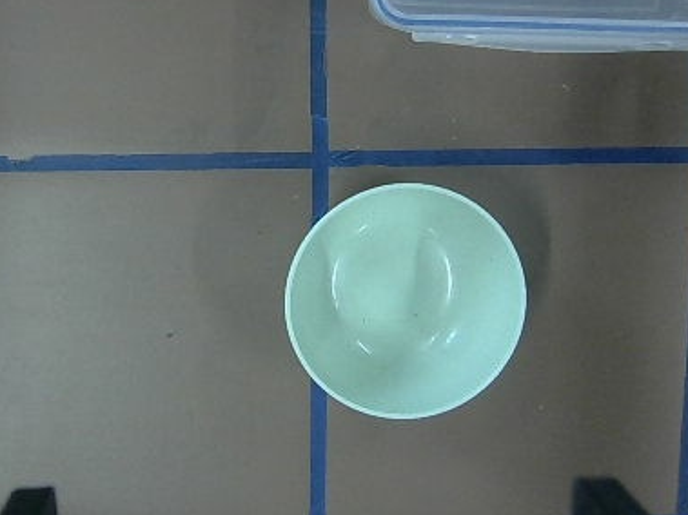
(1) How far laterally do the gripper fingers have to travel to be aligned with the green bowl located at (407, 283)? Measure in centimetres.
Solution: right by 8.6
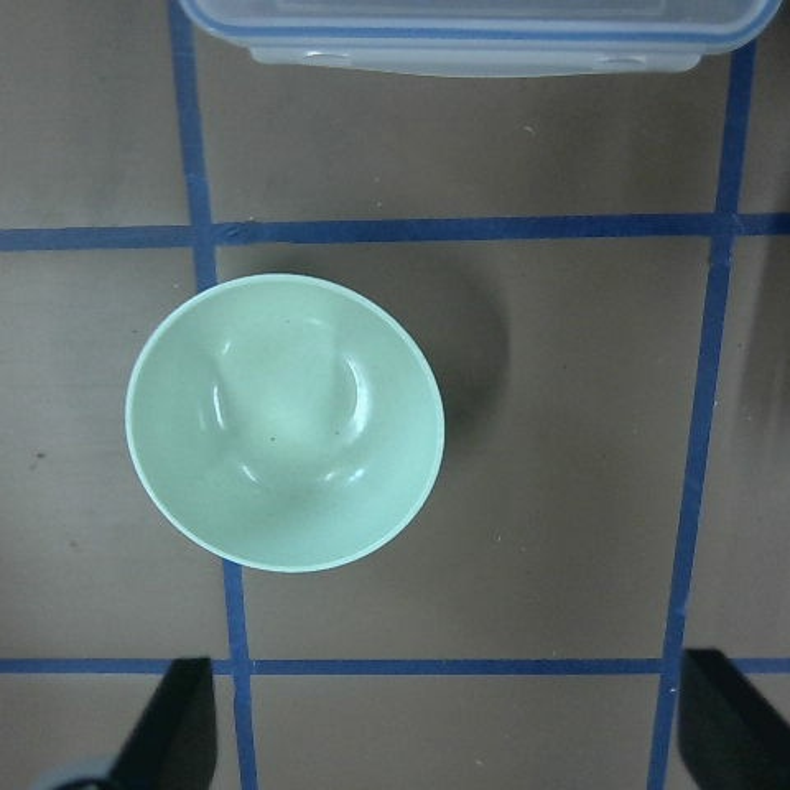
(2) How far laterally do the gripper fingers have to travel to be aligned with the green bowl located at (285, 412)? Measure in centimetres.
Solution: left by 6.2
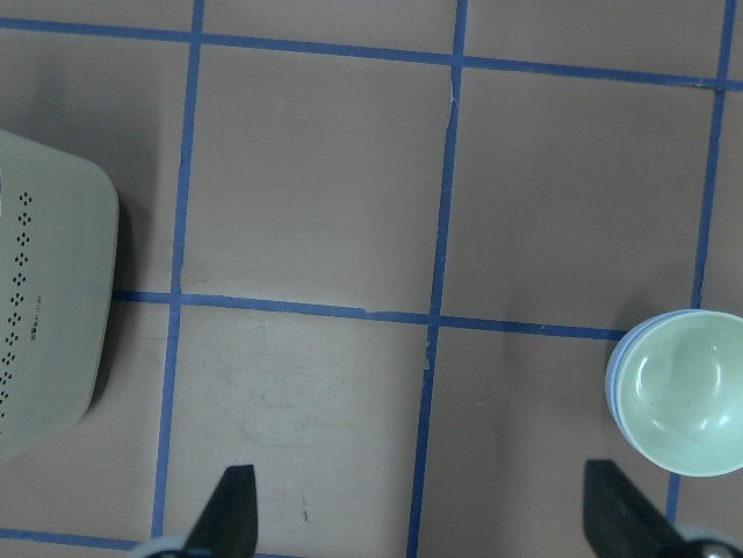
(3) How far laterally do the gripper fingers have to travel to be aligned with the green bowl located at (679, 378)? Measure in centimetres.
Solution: right by 26.6
